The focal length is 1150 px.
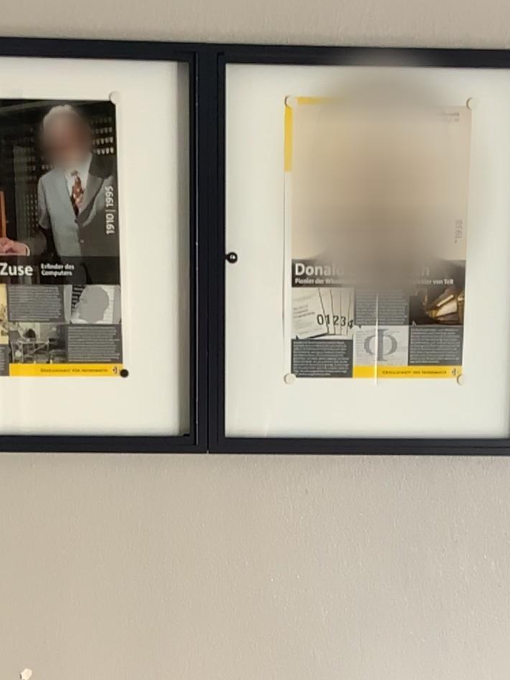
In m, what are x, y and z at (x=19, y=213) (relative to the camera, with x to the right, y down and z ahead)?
(-0.65, -0.35, 3.26)

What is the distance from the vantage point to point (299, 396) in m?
3.32

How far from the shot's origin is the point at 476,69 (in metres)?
3.24

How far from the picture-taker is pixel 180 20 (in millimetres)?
3227

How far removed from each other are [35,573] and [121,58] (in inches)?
58.2

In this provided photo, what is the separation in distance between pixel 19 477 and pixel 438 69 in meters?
1.65

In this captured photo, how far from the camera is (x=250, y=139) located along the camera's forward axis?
3.25m

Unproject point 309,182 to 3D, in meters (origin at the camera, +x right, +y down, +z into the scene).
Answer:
(0.15, -0.44, 3.26)

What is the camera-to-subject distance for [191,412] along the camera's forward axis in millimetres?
3312

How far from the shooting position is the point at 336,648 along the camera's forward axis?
11.1ft

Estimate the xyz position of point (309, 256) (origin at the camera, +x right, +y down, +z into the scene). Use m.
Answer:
(0.16, -0.23, 3.27)

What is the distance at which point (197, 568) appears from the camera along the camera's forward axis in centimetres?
335

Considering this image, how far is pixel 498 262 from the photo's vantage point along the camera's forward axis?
3.29m

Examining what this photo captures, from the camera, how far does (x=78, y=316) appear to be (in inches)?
129
